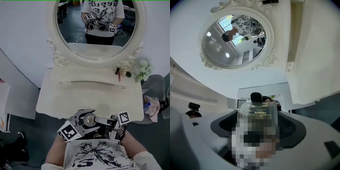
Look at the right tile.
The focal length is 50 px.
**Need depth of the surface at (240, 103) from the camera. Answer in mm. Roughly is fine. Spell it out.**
Three thousand six hundred forty-two millimetres.

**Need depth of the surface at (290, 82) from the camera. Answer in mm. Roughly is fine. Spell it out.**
Five hundred five millimetres.

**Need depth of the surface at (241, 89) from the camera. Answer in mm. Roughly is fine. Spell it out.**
One thousand three hundred forty-nine millimetres.

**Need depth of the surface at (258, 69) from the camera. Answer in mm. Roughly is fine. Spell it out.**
Five hundred eighty-two millimetres.

